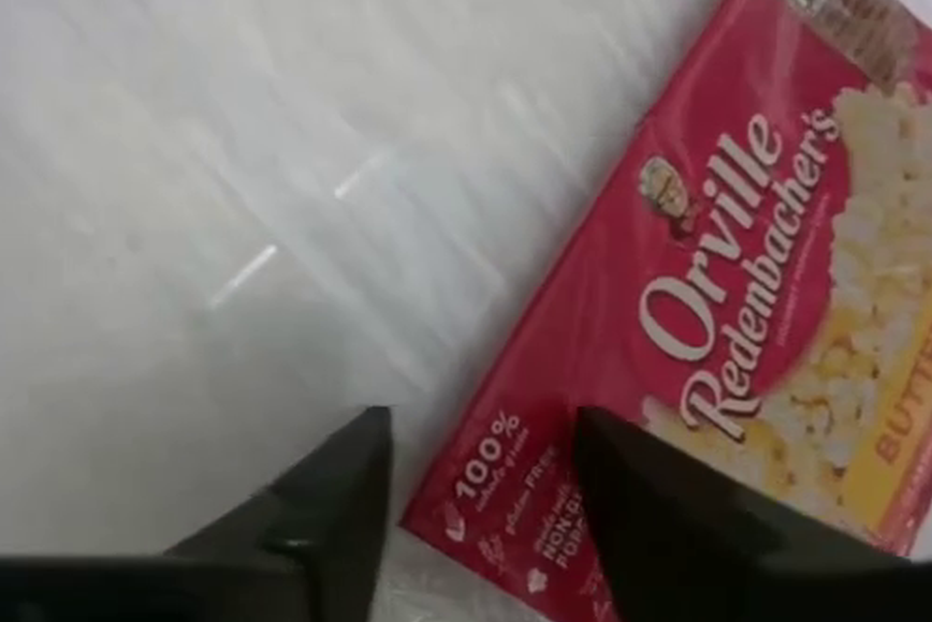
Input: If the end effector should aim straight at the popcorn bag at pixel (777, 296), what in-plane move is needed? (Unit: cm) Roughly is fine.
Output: right by 5 cm and up by 2 cm
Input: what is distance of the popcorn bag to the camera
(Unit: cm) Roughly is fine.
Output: about 11 cm
